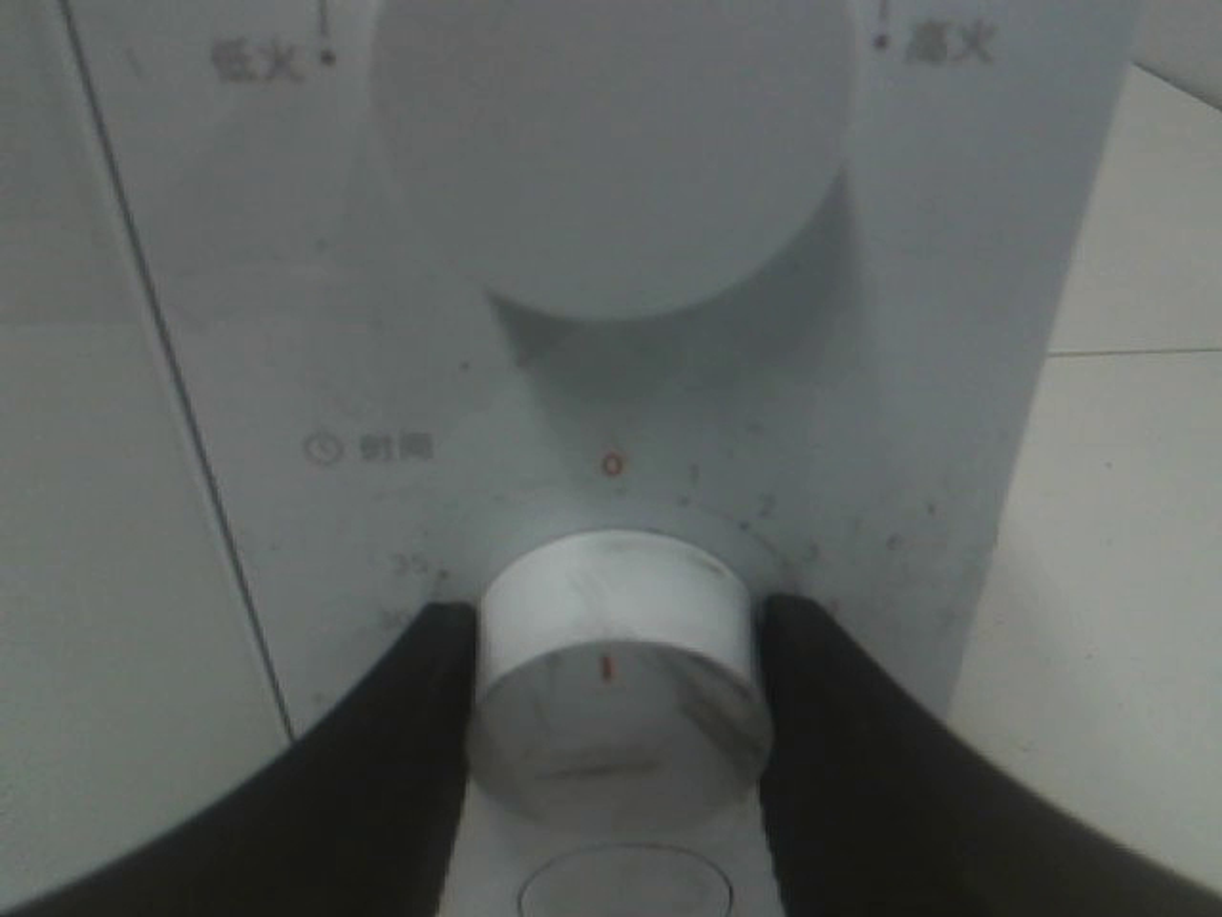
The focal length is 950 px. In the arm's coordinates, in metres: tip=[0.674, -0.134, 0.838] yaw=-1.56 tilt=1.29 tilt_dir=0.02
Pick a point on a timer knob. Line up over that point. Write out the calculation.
Timer knob: at (611, 694)
Where the gripper would land: (611, 669)
Offset right in the image ≈ 0.000 m
Offset up in the image ≈ -0.010 m
Image right, in the arm's axes = (cos(yaw), sin(yaw)) = (cos(-1.56), sin(-1.56)) = (0.011, -1.000)
Image up, in the arm's axes = (-sin(yaw), cos(yaw)) = (1.000, 0.011)
Move = offset right × image right + offset up × image up = 0.000 × (0.011, -1.000) + (-0.010) × (1.000, 0.011) = (-0.010, 0.000) m
Target = tip + move = (0.674, -0.134) + (-0.010, 0.000) = (0.664, -0.134) m
Distance to move = √((-0.010)² + 0.000²) = 0.010 m
Lined up already (within 0.02 m)? 0.010 < 0.02, so yes
